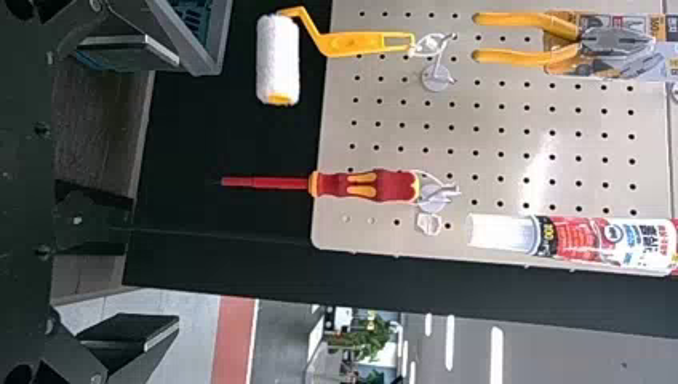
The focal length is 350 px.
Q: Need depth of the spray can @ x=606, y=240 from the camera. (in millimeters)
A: 289 millimeters
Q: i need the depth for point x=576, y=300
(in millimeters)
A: 401 millimeters
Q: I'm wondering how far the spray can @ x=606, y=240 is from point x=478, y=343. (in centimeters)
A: 280.1 centimeters
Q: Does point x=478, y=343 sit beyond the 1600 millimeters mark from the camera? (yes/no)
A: yes
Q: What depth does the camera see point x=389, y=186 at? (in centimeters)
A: 31.1 centimeters
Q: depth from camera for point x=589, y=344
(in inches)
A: 85.8 inches
